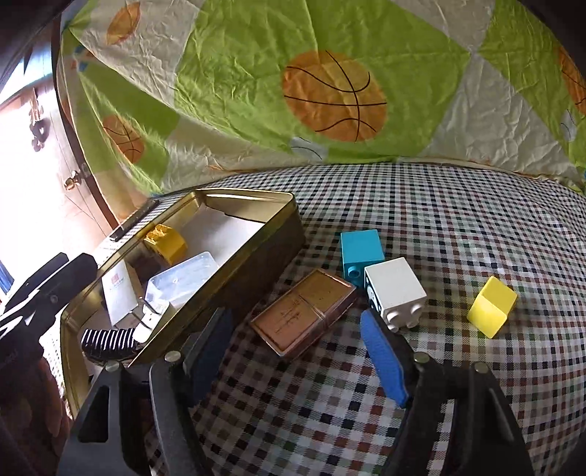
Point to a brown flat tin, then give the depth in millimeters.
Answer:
(304, 311), 152 millimeters

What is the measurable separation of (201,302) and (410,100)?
363 millimetres

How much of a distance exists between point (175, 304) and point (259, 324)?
8.6cm

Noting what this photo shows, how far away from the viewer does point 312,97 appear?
28.6cm

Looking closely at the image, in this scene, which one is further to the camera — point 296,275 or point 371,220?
point 371,220

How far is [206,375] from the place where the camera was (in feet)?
0.24

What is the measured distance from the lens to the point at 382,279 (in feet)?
0.46

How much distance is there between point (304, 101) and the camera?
293 millimetres

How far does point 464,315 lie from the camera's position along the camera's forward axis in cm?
13.0

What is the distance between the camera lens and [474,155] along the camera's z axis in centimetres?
26.3

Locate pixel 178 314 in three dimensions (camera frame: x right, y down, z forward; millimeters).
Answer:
(-75, 40, 127)

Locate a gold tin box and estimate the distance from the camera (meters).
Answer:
[256, 234], 0.175 meters

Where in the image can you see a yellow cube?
(493, 306)

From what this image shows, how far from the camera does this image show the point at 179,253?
0.828 ft

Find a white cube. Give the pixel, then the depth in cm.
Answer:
[396,289], 13.1 cm

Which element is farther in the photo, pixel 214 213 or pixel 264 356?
pixel 214 213

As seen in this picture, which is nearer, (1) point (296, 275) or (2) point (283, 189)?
(1) point (296, 275)

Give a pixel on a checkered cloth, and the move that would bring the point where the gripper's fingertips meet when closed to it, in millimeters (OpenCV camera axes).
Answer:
[458, 220], offset (185, -73, 77)

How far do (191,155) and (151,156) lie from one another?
5.07 inches

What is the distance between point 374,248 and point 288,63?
11.97 inches

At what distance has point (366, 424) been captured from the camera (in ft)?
0.32

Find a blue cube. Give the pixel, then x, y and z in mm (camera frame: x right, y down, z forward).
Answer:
(361,253), at (49, 1, 164)

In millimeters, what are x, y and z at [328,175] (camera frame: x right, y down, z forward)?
(53, -125, 349)
